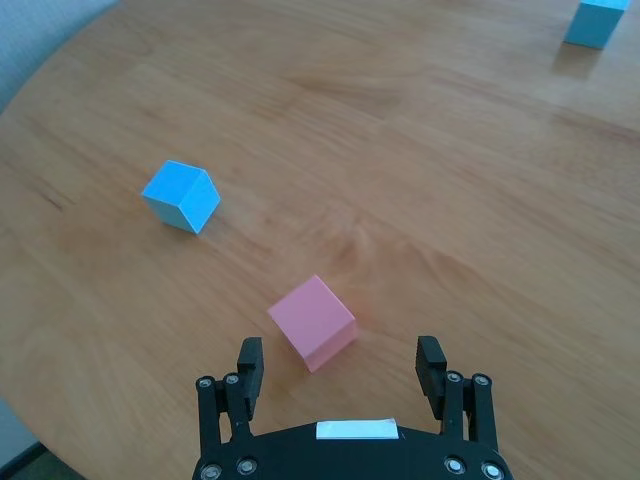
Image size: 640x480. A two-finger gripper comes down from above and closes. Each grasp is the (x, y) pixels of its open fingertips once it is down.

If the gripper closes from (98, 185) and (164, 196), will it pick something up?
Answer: No

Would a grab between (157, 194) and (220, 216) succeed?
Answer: Yes

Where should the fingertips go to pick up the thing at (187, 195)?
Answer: [[142, 249], [237, 171]]

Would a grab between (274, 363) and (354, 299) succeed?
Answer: Yes

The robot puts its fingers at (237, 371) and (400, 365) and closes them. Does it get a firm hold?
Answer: No

